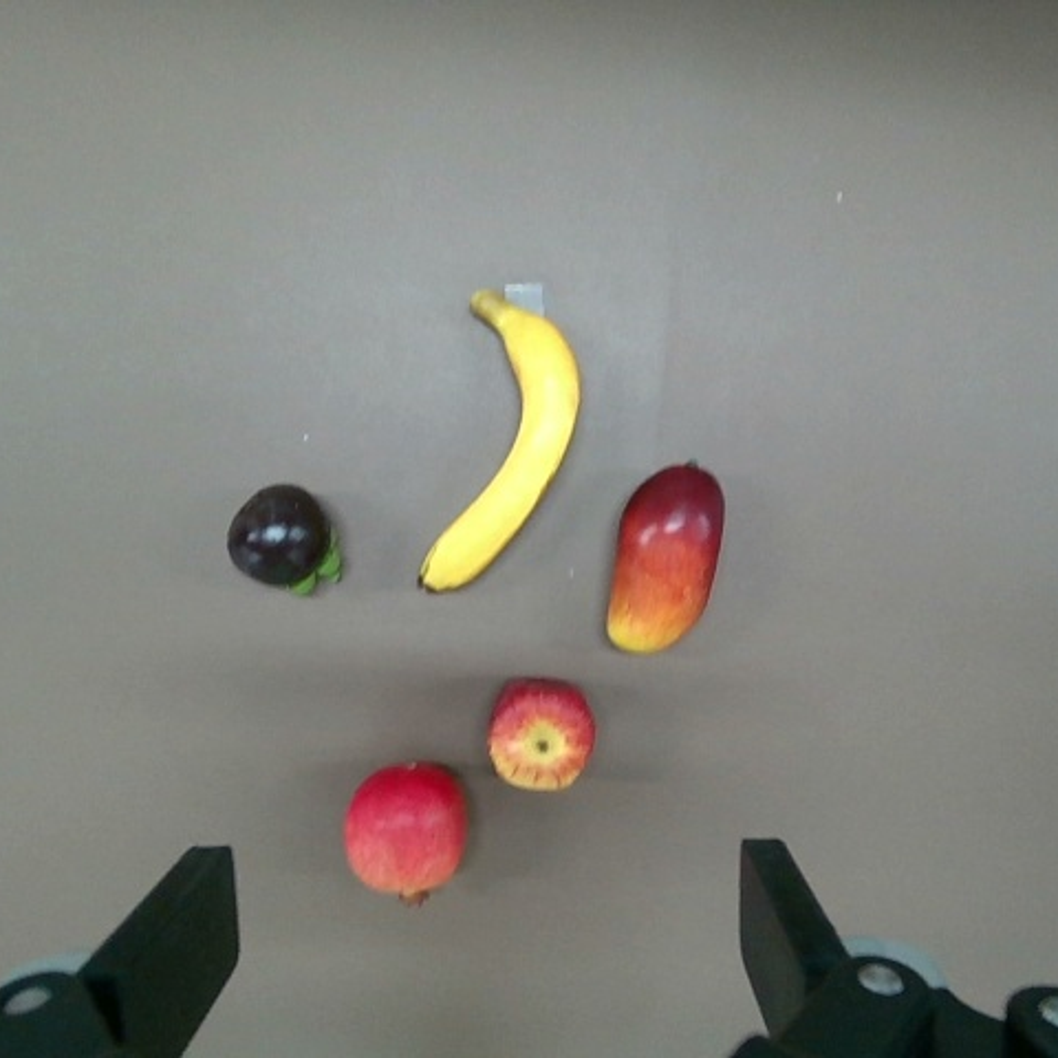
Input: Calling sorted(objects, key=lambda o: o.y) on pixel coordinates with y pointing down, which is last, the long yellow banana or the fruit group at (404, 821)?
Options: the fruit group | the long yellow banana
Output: the fruit group
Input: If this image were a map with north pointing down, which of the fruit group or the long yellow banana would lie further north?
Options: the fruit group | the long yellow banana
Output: the fruit group
